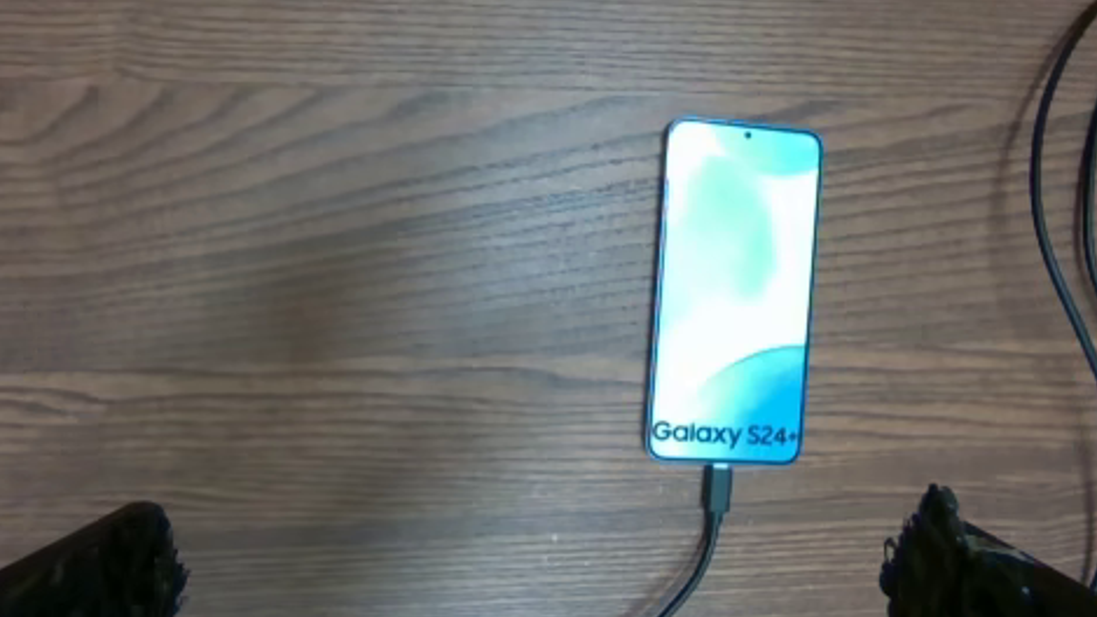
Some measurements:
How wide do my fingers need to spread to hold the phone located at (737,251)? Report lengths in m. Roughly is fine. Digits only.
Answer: 0.07
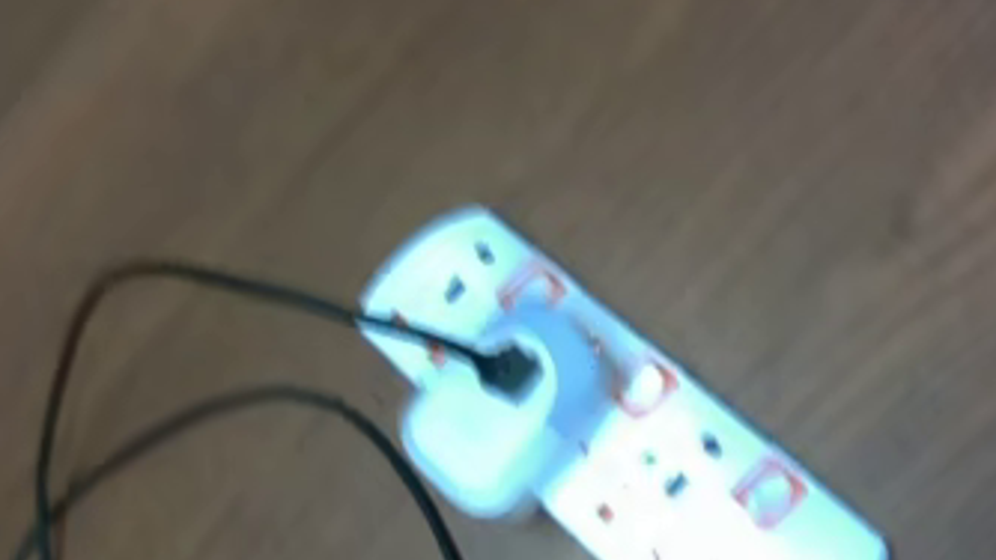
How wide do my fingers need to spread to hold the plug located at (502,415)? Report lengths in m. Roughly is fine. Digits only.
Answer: 0.05
